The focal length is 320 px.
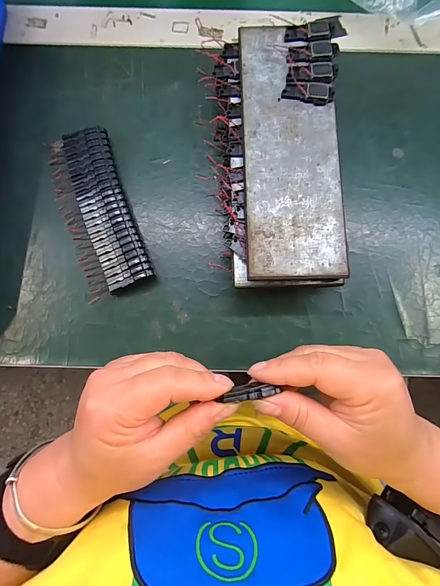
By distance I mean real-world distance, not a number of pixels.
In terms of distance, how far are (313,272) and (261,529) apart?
0.564ft

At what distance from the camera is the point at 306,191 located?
23.4cm

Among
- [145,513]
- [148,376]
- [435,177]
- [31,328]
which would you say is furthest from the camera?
[435,177]

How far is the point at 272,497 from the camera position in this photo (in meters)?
0.23

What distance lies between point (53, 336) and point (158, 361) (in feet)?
0.40

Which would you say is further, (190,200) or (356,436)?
(190,200)

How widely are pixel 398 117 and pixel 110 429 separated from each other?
34.3 centimetres

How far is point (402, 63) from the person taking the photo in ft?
0.99

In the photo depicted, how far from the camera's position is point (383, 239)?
0.28 metres

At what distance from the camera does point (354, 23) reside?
0.31 metres

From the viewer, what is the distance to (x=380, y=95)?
29.6cm

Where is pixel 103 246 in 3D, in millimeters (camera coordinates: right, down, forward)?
(-96, -38, 264)

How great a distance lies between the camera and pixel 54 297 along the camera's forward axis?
264 millimetres

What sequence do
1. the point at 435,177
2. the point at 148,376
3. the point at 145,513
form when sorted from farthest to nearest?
1. the point at 435,177
2. the point at 145,513
3. the point at 148,376

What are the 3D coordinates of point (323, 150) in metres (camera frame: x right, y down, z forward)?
(0.077, -0.105, 0.238)

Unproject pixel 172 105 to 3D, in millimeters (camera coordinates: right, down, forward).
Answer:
(-44, -173, 296)

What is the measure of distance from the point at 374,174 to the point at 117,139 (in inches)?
9.14

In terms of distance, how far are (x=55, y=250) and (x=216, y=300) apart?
0.470 ft

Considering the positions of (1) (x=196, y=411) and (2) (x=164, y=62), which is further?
(2) (x=164, y=62)

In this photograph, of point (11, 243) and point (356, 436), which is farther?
point (11, 243)

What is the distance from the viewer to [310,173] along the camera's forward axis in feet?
0.78

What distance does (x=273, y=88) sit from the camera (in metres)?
0.24

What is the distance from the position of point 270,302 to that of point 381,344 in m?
0.10
